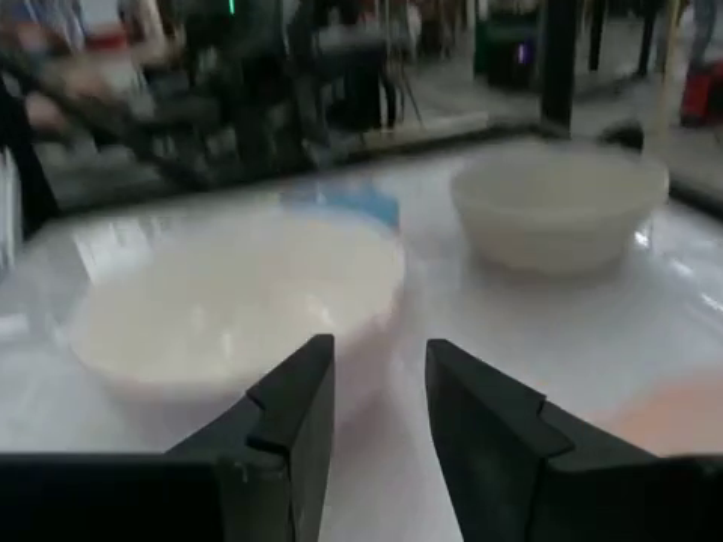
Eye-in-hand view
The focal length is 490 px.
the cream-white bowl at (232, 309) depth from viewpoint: 33.9 cm
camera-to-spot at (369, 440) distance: 31.3 cm
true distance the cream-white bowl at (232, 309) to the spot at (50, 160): 51.0 cm
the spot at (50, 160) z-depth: 66.1 cm
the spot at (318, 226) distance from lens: 33.7 cm
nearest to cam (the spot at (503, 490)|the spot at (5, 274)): the spot at (503, 490)
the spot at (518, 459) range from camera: 6.4 cm
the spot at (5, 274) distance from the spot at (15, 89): 24.3 cm
